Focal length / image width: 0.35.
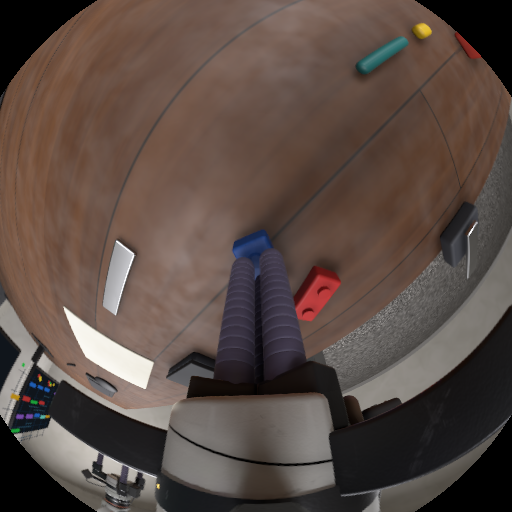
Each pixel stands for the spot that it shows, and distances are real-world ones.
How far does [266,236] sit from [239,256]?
0.026 metres

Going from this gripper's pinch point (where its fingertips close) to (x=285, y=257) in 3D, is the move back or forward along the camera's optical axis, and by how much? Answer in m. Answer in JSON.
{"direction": "forward", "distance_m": 0.023}

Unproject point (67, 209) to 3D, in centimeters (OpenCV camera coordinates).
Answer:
(-22.8, -5.6, 12.8)

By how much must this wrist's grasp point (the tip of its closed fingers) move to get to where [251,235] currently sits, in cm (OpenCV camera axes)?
(-0.6, -2.4, 0.5)

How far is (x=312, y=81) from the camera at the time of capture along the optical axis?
8.7 centimetres

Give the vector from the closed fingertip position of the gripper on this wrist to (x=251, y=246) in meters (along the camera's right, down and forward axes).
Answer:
(-0.006, -0.014, -0.003)

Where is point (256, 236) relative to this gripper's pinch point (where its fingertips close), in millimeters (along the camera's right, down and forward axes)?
(-2, -22, -1)

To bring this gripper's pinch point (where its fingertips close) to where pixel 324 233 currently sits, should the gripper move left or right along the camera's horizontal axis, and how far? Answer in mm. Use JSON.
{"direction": "right", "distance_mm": 58}

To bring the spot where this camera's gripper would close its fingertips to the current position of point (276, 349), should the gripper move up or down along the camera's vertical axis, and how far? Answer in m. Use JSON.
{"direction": "down", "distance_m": 0.027}

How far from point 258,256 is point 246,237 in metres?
0.021

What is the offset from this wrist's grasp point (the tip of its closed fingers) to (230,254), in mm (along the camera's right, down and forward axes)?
(-26, -8, 21)

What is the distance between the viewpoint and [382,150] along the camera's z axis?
111mm

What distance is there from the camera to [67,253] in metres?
0.159

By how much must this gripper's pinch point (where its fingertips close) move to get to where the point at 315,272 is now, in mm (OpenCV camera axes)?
(51, 8, 18)

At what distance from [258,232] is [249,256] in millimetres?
21

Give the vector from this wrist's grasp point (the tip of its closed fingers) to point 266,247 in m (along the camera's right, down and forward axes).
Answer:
(0.005, -0.013, -0.002)

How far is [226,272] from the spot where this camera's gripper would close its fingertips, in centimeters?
4.5

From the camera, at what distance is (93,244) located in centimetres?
15.3

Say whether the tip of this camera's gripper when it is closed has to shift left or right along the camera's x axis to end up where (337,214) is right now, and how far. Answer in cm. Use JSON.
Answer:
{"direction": "right", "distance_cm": 6.7}

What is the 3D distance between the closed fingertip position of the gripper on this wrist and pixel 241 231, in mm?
33
